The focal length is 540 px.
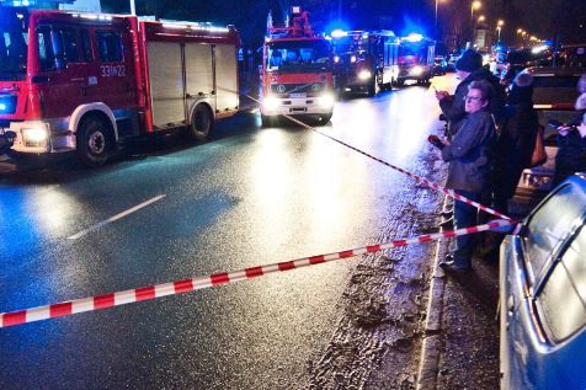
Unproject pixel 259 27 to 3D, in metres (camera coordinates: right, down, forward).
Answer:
(-2.37, -10.82, 37.54)

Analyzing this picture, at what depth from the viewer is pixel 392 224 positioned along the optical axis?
7.37 metres

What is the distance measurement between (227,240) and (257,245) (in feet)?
1.38

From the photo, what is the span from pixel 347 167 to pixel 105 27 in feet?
18.8

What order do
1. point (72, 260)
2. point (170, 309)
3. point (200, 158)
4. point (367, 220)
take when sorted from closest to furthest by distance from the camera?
1. point (170, 309)
2. point (72, 260)
3. point (367, 220)
4. point (200, 158)

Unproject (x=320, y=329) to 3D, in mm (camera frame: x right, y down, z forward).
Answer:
(223, 1126, 4404)

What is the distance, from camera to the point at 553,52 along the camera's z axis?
32592 millimetres

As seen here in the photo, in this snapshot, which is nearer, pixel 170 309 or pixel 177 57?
pixel 170 309

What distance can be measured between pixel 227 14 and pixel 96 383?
37836 mm

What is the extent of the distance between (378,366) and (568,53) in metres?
28.0

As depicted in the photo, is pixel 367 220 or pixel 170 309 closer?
pixel 170 309

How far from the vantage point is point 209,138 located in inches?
602

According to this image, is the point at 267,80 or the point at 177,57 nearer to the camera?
the point at 177,57

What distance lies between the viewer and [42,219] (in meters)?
7.55

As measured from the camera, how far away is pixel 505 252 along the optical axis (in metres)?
3.69

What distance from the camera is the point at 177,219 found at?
746cm

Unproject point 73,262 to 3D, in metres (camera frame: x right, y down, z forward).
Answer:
(-2.44, 0.76, 5.81)

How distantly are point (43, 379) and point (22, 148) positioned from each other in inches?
296

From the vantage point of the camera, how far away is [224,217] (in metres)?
7.57

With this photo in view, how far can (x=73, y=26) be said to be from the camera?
35.1 ft

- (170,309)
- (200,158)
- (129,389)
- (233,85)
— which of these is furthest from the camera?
(233,85)

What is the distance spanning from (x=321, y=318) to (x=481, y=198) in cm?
235

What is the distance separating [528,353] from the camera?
6.89ft
